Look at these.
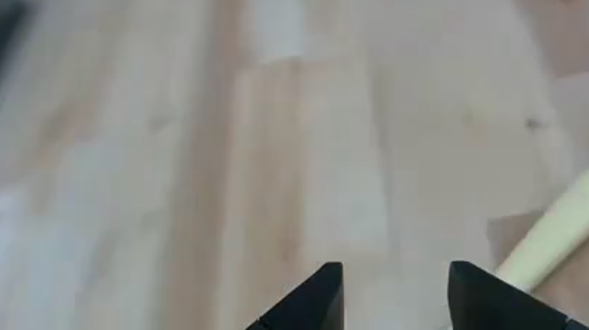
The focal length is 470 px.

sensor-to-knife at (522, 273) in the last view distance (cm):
17.7
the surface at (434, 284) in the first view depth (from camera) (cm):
19.5
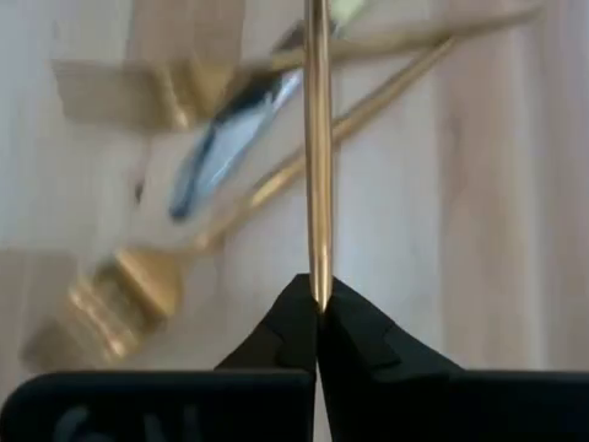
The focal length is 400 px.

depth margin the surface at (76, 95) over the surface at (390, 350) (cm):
8.5
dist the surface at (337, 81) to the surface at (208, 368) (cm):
12.5
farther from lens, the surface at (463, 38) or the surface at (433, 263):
surface at (463, 38)
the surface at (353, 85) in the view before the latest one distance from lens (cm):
28.5
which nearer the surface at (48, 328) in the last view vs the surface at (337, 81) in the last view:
surface at (48, 328) in the last view
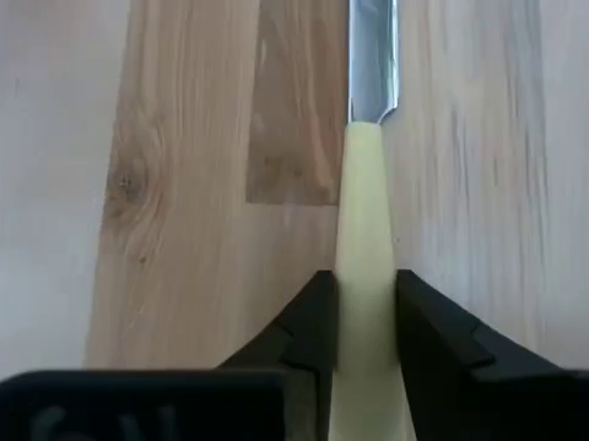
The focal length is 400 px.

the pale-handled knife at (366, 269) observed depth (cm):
10.0
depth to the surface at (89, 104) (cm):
12.3
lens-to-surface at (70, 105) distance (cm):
12.4
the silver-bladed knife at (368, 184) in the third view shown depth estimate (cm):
10.4
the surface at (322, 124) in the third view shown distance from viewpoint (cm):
10.9
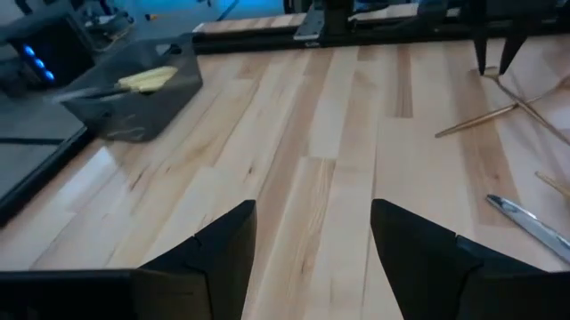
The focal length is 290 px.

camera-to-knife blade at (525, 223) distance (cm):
24.9
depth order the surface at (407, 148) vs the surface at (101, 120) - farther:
surface at (101, 120)
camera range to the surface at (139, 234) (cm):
31.8
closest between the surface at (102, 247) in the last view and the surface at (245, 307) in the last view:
surface at (245, 307) in the last view
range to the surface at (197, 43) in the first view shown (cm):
37.1
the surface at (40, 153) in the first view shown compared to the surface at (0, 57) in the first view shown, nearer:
surface at (40, 153) in the first view shown
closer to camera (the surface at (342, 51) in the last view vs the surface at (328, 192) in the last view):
surface at (328, 192) in the last view
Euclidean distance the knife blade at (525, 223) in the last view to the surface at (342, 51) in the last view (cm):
39.9
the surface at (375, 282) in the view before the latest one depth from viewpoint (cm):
9.9
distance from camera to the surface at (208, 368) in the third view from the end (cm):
13.9
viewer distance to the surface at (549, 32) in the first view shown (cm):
25.2
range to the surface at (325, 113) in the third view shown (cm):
10.9
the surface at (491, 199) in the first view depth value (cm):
20.8
